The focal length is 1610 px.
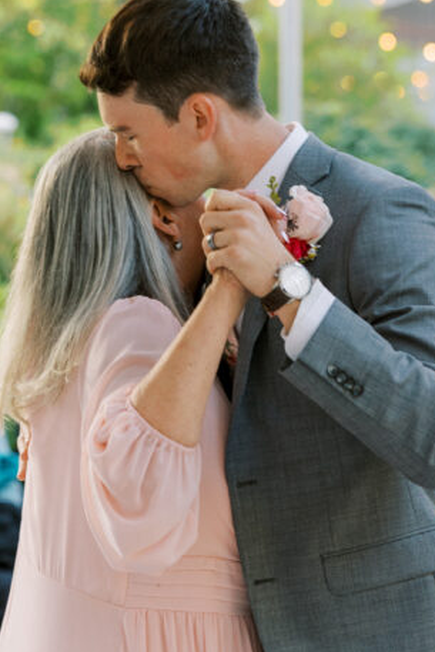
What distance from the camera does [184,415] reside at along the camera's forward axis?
2.21 meters

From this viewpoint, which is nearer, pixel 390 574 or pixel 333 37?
pixel 390 574

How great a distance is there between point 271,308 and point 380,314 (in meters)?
0.21

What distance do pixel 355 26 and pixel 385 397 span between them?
43.5ft

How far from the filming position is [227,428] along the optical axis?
2.48 meters

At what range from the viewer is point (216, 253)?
85.1 inches

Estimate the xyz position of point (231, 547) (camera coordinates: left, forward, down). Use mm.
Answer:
(-21, 2489, 339)

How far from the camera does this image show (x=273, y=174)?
2506mm

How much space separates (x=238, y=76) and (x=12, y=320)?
0.52 metres

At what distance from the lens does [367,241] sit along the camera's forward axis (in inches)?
92.8

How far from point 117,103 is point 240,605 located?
0.79 m

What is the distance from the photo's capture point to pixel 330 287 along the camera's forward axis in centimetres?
241

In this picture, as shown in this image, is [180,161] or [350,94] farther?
[350,94]

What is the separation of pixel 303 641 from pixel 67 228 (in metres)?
0.71

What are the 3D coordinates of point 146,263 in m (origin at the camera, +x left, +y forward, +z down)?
(0.11, 2.45, -0.10)

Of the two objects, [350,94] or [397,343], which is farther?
[350,94]

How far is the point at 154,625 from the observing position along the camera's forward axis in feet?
8.00

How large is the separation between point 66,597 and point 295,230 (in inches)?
26.0

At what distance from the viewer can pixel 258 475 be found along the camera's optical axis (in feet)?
7.92

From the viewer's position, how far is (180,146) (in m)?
2.45

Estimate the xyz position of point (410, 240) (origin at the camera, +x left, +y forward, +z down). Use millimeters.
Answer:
(-281, 2355, -125)
